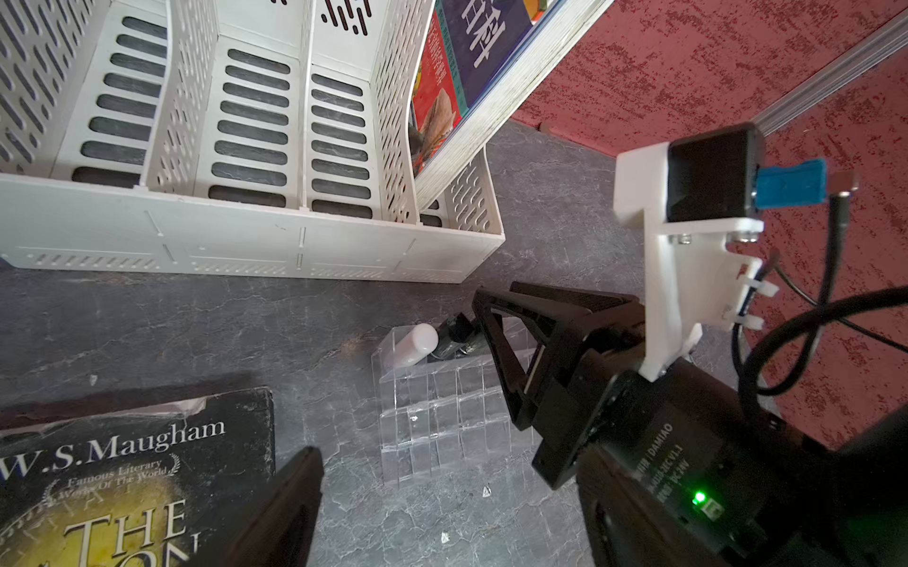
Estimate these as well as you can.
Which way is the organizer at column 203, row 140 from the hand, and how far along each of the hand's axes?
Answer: 217 mm to the left, 65 mm up, 241 mm forward
